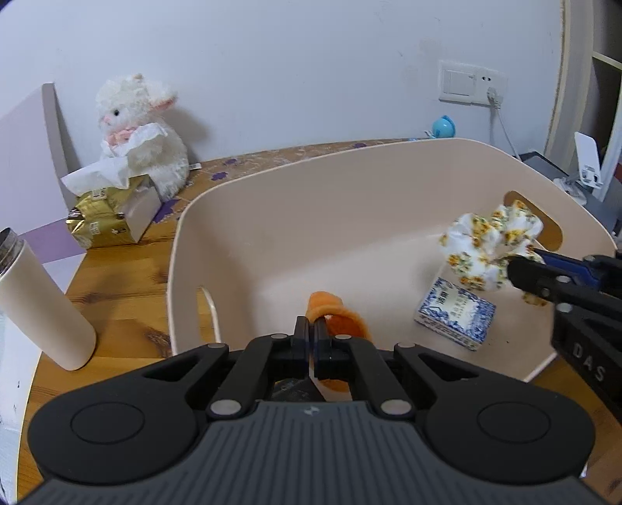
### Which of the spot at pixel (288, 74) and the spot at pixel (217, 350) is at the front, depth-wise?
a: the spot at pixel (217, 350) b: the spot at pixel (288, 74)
a

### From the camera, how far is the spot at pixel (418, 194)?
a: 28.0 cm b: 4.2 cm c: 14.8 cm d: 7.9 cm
a

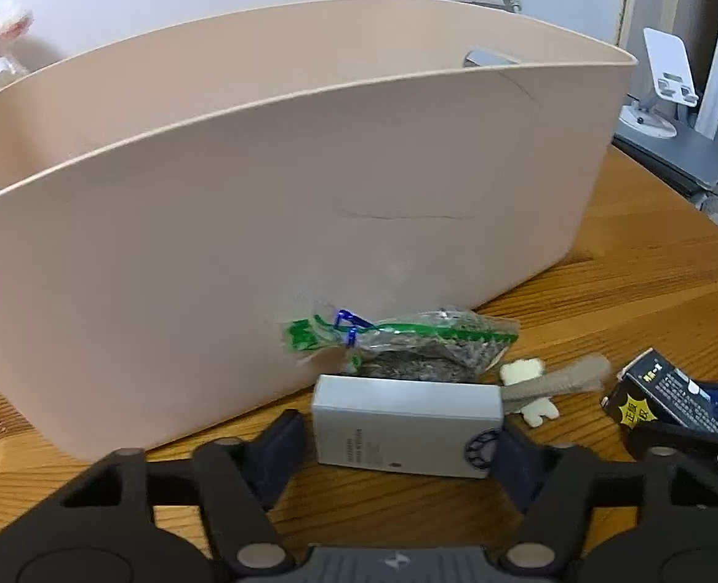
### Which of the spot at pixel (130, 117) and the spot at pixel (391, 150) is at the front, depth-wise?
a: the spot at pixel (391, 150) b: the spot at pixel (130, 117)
a

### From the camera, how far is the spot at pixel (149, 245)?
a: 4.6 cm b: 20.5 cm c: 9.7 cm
c

